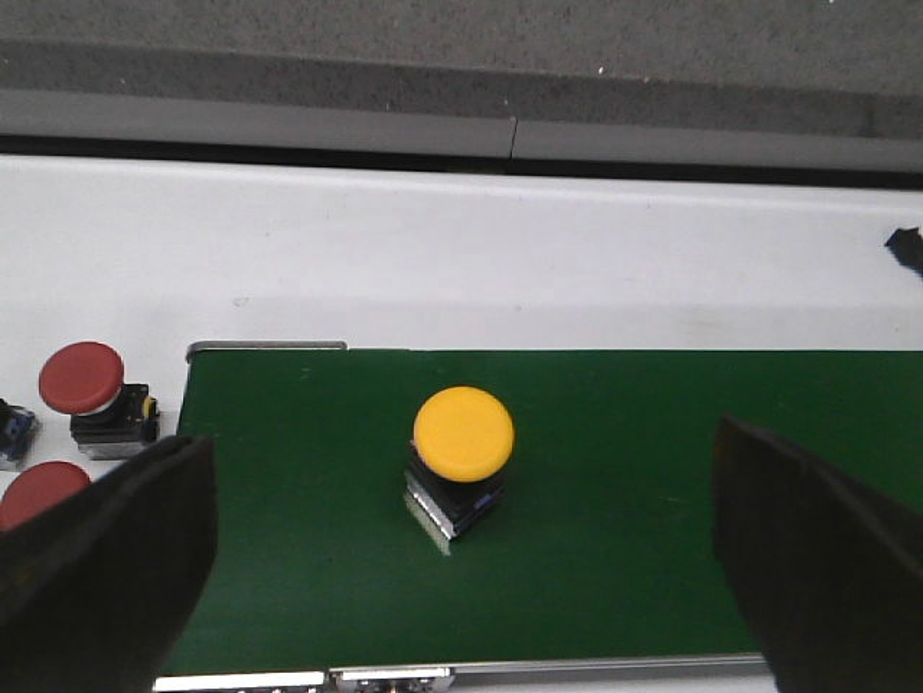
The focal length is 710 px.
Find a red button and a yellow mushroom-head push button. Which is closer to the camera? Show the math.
Red button: pixel (81, 378), depth ~ 33.5 cm
Yellow mushroom-head push button: pixel (463, 426), depth ~ 26.9 cm
Comparison: 26.9 < 33.5
Closer: yellow mushroom-head push button
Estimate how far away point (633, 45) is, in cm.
46.8
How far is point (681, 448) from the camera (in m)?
0.349
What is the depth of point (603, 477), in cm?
33.8
